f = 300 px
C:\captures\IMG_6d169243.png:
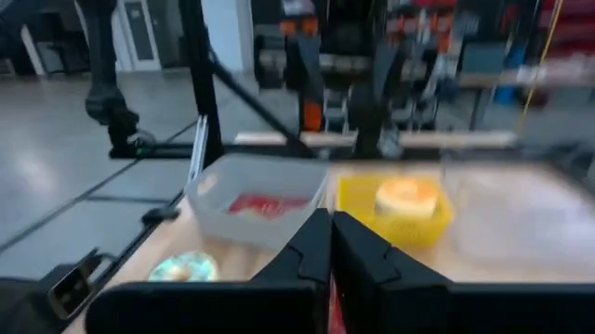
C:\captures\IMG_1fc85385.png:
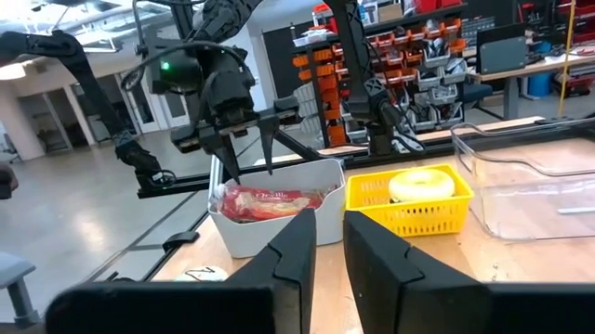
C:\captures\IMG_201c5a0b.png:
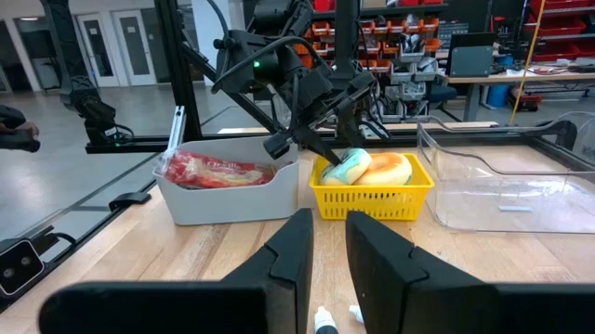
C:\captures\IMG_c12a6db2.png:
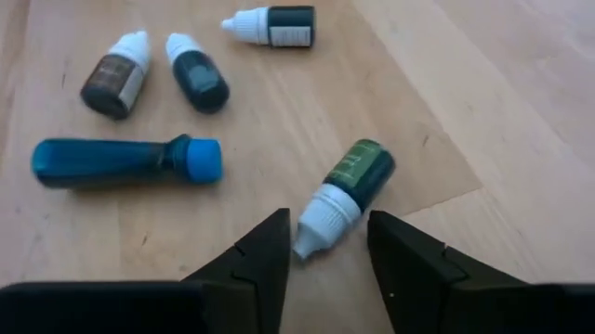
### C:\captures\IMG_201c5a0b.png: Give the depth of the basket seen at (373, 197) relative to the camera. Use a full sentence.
The basket seen at (373, 197) is at a depth of 0.375 m.

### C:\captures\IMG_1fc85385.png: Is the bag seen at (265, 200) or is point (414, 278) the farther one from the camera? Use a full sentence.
Seen from the camera, of the bag seen at (265, 200) and point (414, 278) the further one is the bag seen at (265, 200).

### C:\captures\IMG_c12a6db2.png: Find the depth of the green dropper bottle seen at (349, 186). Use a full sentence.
Looking through the camera, the green dropper bottle seen at (349, 186) is about 0.104 m away.

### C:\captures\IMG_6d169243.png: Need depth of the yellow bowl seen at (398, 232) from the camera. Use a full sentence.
The range from the camera to the yellow bowl seen at (398, 232) is 0.400 m.

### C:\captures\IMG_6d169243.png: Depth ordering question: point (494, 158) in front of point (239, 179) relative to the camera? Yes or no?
no

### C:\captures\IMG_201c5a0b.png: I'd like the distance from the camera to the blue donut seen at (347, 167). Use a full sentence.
The distance from the camera to the blue donut seen at (347, 167) is 0.389 m.

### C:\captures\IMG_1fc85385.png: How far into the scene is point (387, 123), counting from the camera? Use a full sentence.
Point (387, 123) lies at roughly 0.625 m from the camera.

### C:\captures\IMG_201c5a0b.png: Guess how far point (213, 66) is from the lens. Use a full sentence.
Measured from the camera, point (213, 66) is 0.642 m away.

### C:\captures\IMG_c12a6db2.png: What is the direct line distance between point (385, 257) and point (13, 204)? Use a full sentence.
The distance separating point (385, 257) and point (13, 204) is roughly 0.142 m.

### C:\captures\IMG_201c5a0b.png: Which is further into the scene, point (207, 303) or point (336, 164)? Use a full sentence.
From the camera's viewpoint, the farther of point (207, 303) and point (336, 164) is point (336, 164).

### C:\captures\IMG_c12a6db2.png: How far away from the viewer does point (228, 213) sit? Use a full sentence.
Point (228, 213) sits 0.115 m from the camera.

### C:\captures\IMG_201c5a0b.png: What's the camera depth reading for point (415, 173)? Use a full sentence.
From the lens, point (415, 173) is about 0.413 m away.

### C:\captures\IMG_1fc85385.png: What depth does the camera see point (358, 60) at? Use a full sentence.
Point (358, 60) appears at a camera distance of 0.583 m.

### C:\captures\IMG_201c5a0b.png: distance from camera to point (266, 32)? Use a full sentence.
The z-distance from the camera to point (266, 32) is 0.422 m.

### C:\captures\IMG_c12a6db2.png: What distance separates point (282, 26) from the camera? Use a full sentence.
The camera is separated from point (282, 26) by 0.148 m.

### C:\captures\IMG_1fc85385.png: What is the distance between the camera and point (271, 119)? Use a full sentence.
Seen from the camera, point (271, 119) lies at a depth of 0.416 m.

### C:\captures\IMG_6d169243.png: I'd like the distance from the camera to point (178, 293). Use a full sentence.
Seen from the camera, point (178, 293) lies at a depth of 0.035 m.

